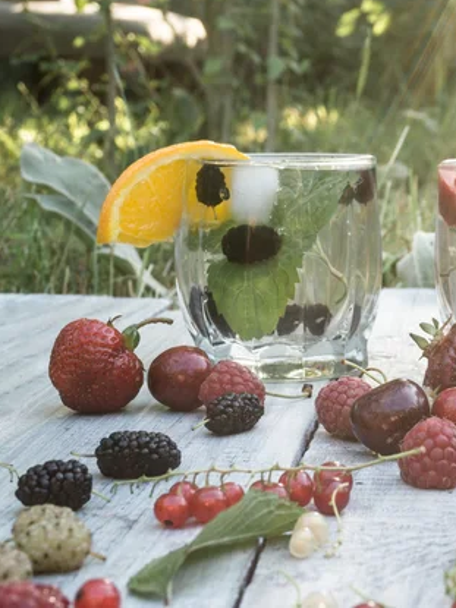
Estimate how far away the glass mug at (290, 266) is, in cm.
45.1
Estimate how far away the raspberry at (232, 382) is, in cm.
41.5
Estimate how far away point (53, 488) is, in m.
0.322
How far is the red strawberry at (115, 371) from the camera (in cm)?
42.0
